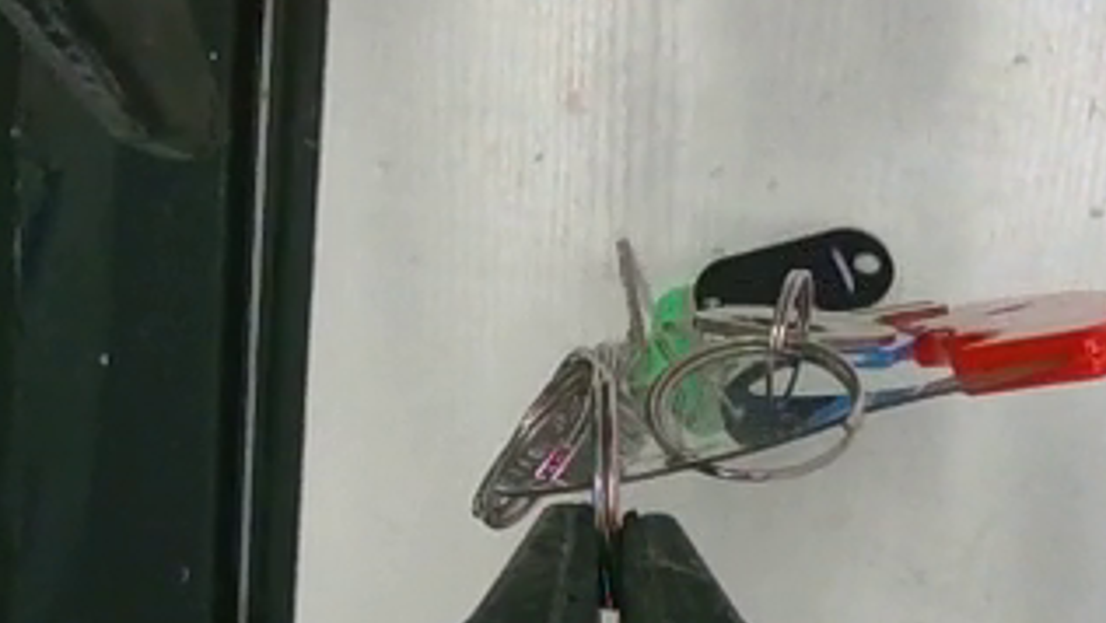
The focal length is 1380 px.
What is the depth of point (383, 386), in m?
0.365
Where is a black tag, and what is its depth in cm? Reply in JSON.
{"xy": [855, 271], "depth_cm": 33.2}
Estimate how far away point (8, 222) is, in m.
0.381
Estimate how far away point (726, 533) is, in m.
0.349
